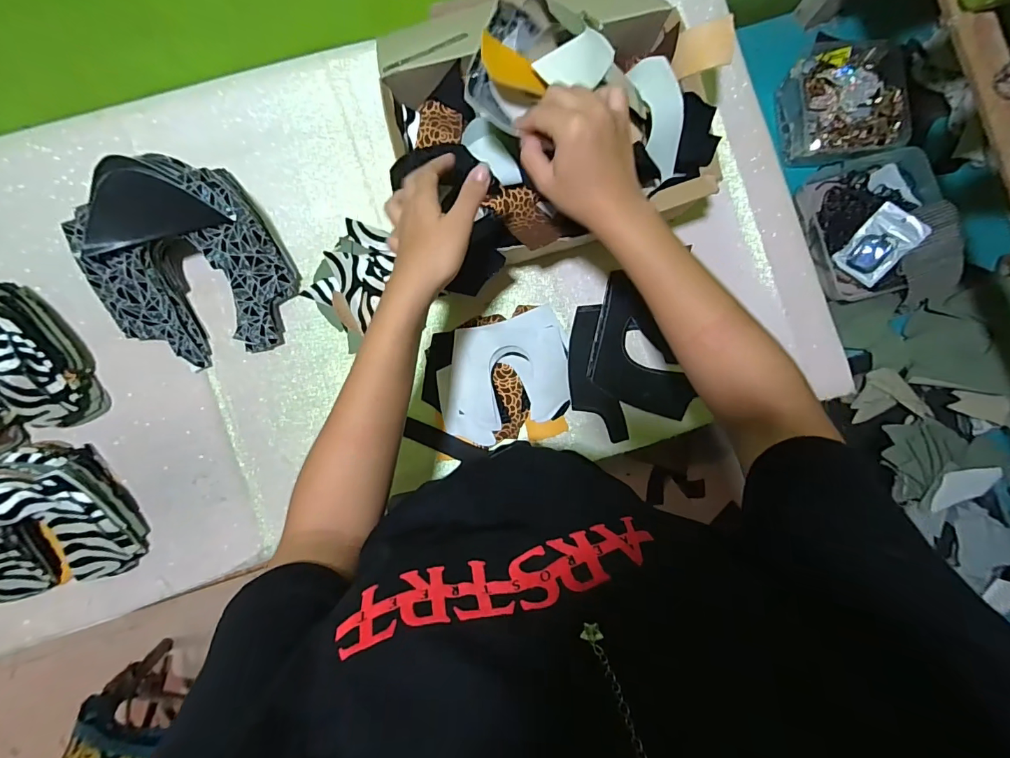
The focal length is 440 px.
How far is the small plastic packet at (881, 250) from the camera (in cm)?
63.4
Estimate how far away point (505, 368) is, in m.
0.540
